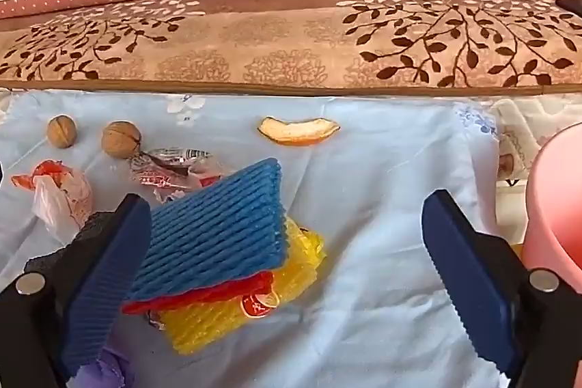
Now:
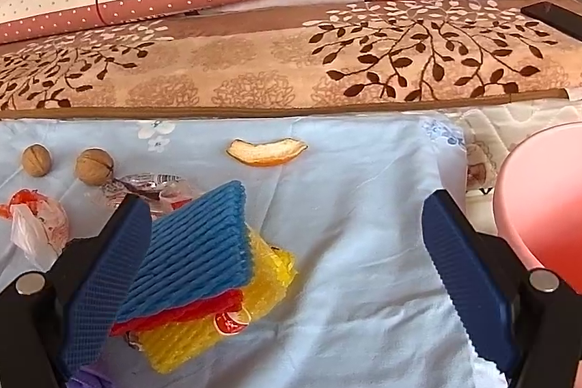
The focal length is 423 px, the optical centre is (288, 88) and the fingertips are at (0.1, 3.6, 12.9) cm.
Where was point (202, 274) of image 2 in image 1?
[233, 254]
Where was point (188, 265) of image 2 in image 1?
[219, 244]
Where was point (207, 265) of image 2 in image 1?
[239, 245]
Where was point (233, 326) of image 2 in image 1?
[260, 309]
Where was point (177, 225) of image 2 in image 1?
[208, 203]
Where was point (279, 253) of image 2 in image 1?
[308, 235]
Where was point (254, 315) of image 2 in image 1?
[283, 298]
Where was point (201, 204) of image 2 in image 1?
[235, 181]
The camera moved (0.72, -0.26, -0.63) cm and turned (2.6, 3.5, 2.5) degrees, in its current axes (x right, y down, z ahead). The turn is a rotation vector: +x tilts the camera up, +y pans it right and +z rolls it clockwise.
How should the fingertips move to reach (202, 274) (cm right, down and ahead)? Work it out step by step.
In image 1: (233, 254)
Lens distortion: too large to triangulate
Depth ≈ 15.9 cm
Right of the camera ≈ -3.5 cm
Down from the camera ≈ 7.6 cm
Offset = (right, down, depth) - fingertips = (-3.5, 7.6, 15.9) - (0.1, 3.6, 12.9) = (-3.6, 4.0, 3.0) cm
Between the fingers? no
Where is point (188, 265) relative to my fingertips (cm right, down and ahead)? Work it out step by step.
In image 1: (219, 244)
Lens distortion: too large to triangulate
Depth ≈ 16.5 cm
Right of the camera ≈ -4.3 cm
Down from the camera ≈ 7.6 cm
Offset = (right, down, depth) - fingertips = (-4.3, 7.6, 16.5) - (0.1, 3.6, 12.9) = (-4.4, 4.0, 3.6) cm
Between the fingers? no
